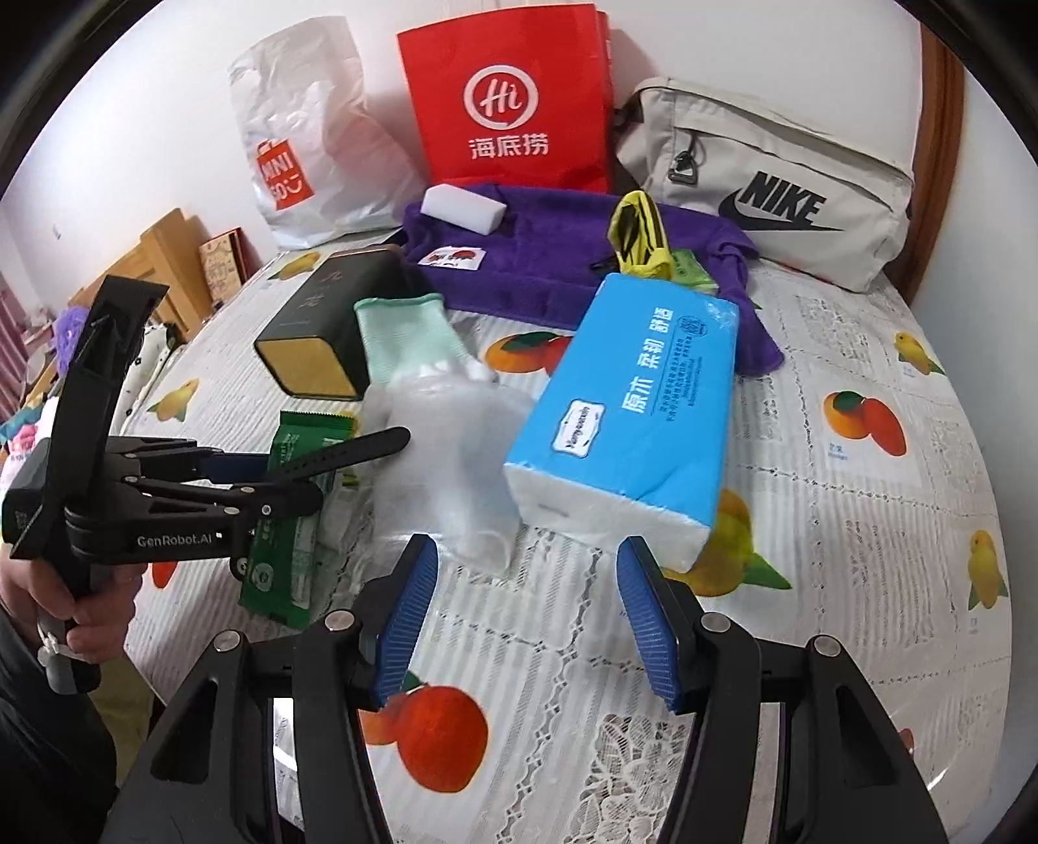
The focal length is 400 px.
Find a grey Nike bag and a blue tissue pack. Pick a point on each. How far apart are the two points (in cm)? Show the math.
Grey Nike bag: pixel (823, 206), depth ≈ 27.1 cm
Blue tissue pack: pixel (617, 452), depth ≈ 15.4 cm
Gap in the image plane ≈ 36.3 cm
Depth gap = 27.1 − 15.4 = 11.7 cm
Total distance = √(gap in the image plane² + depth gap²) = √(36.3² + 11.7²) = 38.1 cm
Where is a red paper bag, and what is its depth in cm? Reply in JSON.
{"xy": [510, 112], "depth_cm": 33.8}
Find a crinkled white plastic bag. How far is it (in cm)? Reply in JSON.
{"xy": [329, 174], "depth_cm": 35.5}
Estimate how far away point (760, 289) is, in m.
0.312
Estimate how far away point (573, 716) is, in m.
0.143
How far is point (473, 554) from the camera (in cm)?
18.2
